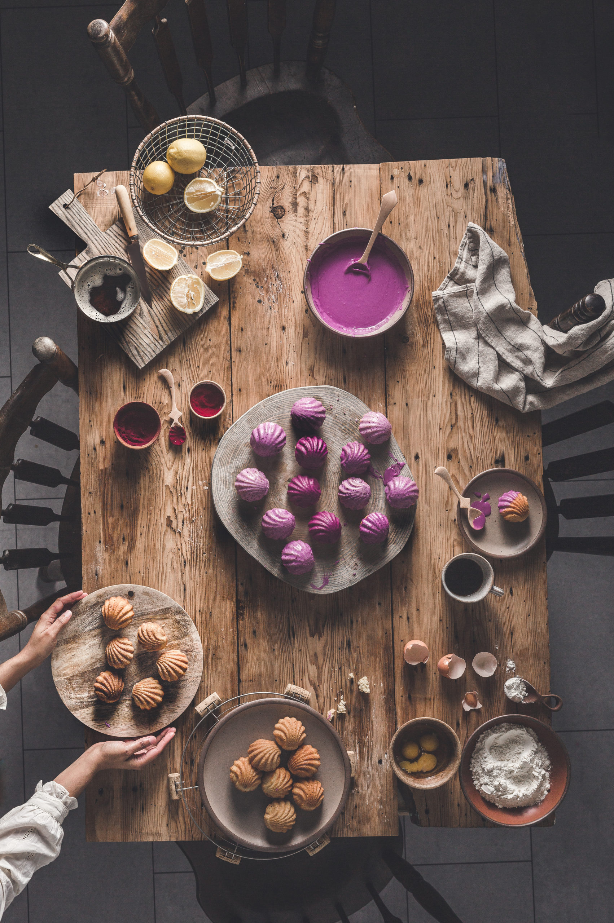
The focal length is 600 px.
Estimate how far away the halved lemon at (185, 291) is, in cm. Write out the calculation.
Edge pixels: (190, 274), (190, 314)
Physical span: about 15.9 cm
Span in pixels = 314 - 274 = 40 px
Depth = focal length * physical span / span in pixels = 600 * 15.9 / 40 = 238.5 cm
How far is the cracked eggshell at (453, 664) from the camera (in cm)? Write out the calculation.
Edge pixels: (437, 665), (465, 665)
Physical span: about 11.3 cm
Span in pixels = 465 - 437 = 28 px
Depth = focal length * physical span / span in pixels = 600 * 11.3 / 28 = 242.1 cm
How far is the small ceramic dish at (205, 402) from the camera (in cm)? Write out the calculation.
Edge pixels: (206, 380), (206, 420)
Physical span: about 15.8 cm
Span in pixels = 420 - 380 = 40 px
Depth = focal length * physical span / span in pixels = 600 * 15.8 / 40 = 237.0 cm
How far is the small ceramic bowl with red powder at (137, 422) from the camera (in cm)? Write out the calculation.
Edge pixels: (113, 425), (161, 425)
Physical span: about 18.9 cm
Span in pixels = 161 - 113 = 48 px
Depth = focal length * physical span / span in pixels = 600 * 18.9 / 48 = 236.2 cm
